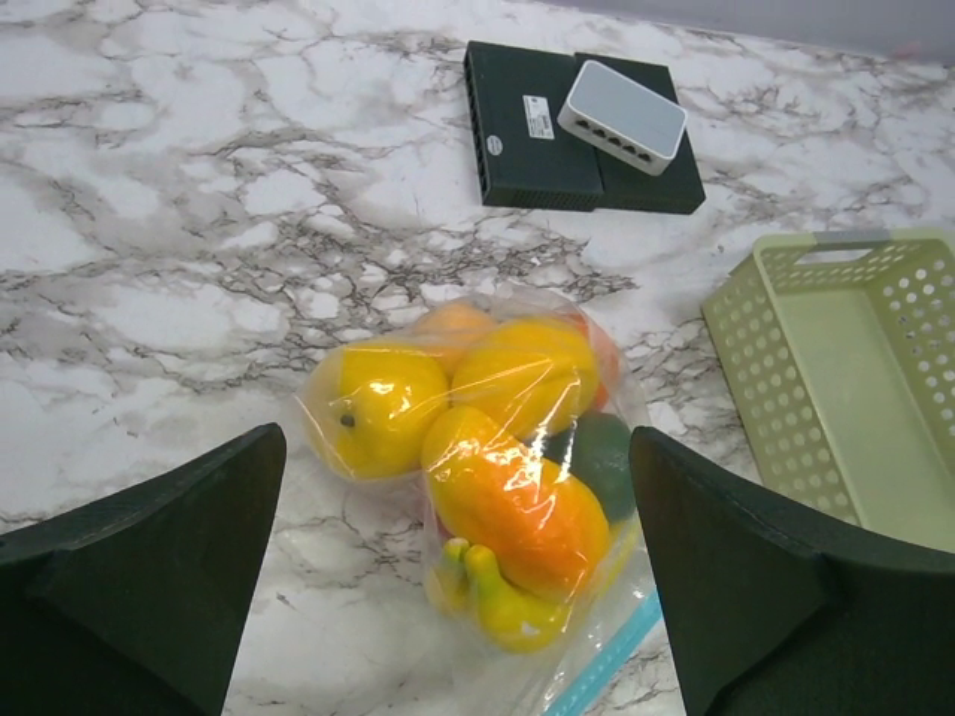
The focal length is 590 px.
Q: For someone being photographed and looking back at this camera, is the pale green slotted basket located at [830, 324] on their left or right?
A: left
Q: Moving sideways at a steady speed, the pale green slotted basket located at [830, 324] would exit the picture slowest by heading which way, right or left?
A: left
